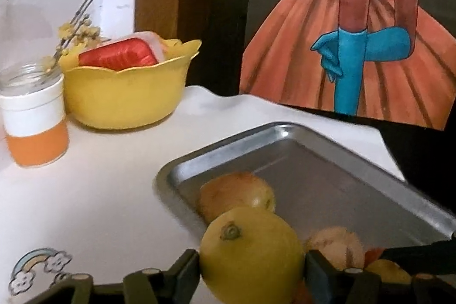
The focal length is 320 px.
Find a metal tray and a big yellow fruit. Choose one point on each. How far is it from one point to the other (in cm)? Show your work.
Metal tray: pixel (322, 184), depth ≈ 33.1 cm
Big yellow fruit: pixel (252, 257), depth ≈ 14.2 cm
Gap in the image plane ≈ 7.9 cm
Depth gap = 33.1 − 14.2 = 18.9 cm
Total distance = √(gap in the image plane² + depth gap²) = √(7.9² + 18.9²) = 20.5 cm
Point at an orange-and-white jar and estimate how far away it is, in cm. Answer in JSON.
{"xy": [29, 93], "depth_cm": 26.1}
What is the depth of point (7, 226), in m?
0.229
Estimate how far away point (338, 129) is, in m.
0.483
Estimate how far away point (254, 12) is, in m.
0.661
